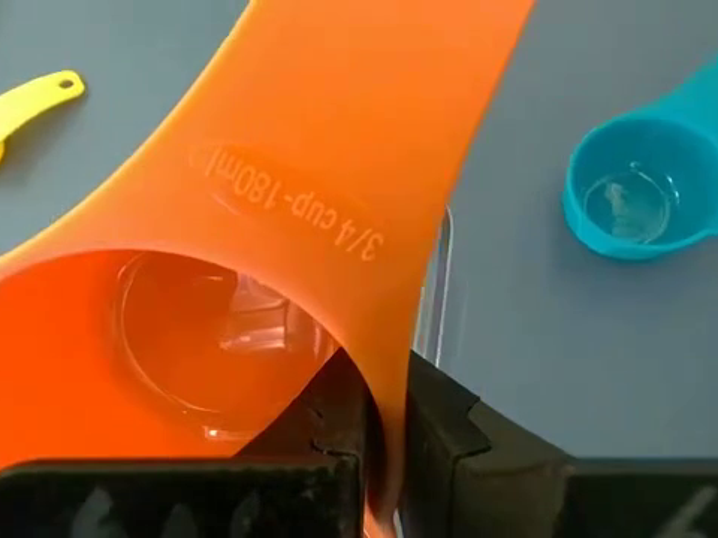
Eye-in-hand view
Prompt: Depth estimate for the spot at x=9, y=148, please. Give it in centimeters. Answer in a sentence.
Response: Seen from the camera, the spot at x=9, y=148 lies at a depth of 38.2 centimeters.

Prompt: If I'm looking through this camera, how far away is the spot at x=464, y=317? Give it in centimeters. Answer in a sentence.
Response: The distance between the lens and the spot at x=464, y=317 is 29.3 centimeters.

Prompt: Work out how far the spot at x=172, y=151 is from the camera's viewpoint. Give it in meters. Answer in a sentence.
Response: The distance between the lens and the spot at x=172, y=151 is 0.076 meters.

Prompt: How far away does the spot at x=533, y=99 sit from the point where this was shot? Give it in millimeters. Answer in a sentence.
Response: Relative to the camera, the spot at x=533, y=99 sits at a depth of 316 millimeters.

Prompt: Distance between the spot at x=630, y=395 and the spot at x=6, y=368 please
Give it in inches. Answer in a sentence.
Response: The estimated distance from the spot at x=6, y=368 to the spot at x=630, y=395 is 11.3 inches.

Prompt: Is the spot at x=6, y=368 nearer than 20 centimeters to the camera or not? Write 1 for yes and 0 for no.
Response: 1

